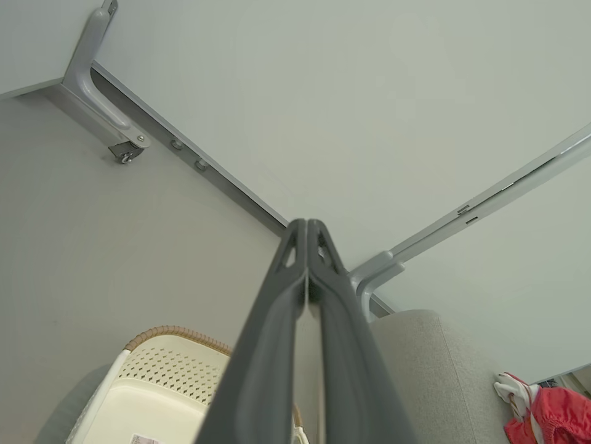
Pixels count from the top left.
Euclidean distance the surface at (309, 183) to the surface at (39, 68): 60.9cm
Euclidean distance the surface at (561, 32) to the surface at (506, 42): 10.6cm
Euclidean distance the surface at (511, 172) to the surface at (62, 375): 100.4cm
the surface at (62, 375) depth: 42.5cm
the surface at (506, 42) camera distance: 58.8cm
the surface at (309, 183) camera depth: 82.6cm
